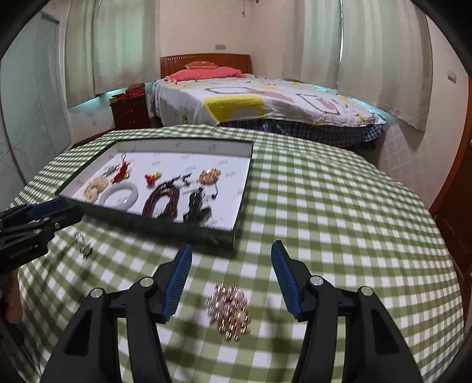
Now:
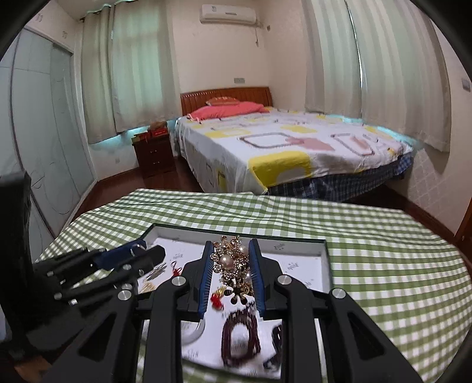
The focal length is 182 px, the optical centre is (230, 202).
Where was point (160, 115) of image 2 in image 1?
[139, 78]
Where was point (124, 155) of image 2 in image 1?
[102, 117]
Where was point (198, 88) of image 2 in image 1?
[178, 53]
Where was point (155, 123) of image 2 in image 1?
[133, 85]
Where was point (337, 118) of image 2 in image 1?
[311, 87]
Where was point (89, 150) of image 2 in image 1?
[68, 114]
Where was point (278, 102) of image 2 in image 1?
[257, 70]
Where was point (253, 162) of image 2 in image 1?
[208, 100]
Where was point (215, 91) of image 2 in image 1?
[195, 55]
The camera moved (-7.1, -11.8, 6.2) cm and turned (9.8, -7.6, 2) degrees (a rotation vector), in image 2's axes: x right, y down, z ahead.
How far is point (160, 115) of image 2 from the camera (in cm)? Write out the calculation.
Same point in image 1: (139, 78)
Lens distortion: too large to triangulate
Depth ~ 201.7 cm
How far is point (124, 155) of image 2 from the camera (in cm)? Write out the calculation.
Same point in image 1: (102, 117)
Lens distortion: too large to triangulate
Depth ~ 212.9 cm
